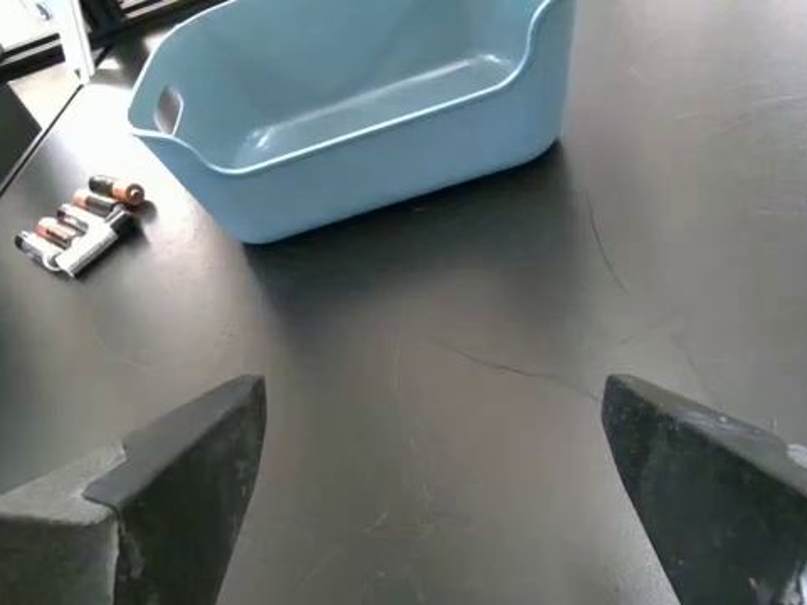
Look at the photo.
What lateral correction lines the TCP up with the battery seen at column 126, row 192, in inches? Answer in a sentence.
=> That's 6.8in to the left.
Relative to the hand, does the blue bin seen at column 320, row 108 fall on the left or right? Tell me briefly.
=> My answer: left.
In the gripper's own coordinates, how far up or down is the battery seen at column 126, row 192 from its approach axis, in inches? Answer in a sentence.
=> Jog 0.1in up.
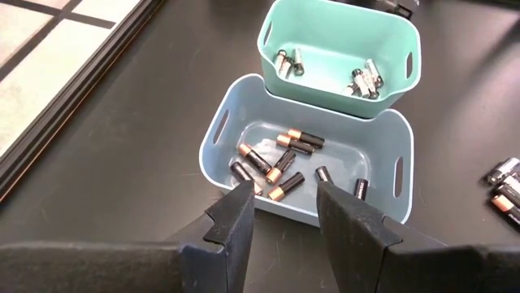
What lateral correction lines the TCP up with the silvery-white battery seen at column 504, row 170, in inches? Answer in a sentence.
=> That's 11.6in to the right.
Relative to the hand, does the teal bin seen at column 342, row 33 fall on the left or right? Tell me briefly.
=> My answer: right.
In the gripper's own coordinates, how far up or down is the teal bin seen at column 342, row 33 from its approach axis, in inches? Answer in a sentence.
=> Jog 3.3in up.
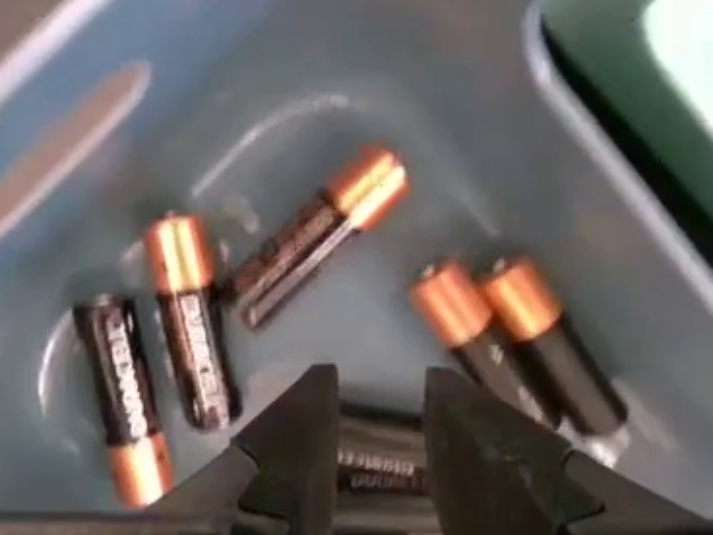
What lateral correction lines the TCP up with the black-and-copper battery seen at column 177, row 249, in inches? Answer in a sentence.
=> That's 1.6in to the left.
In the gripper's own coordinates, how far up or down is the black-and-copper battery seen at column 177, row 249 from its approach axis, in inches? Answer in a sentence.
=> Jog 0.7in up.
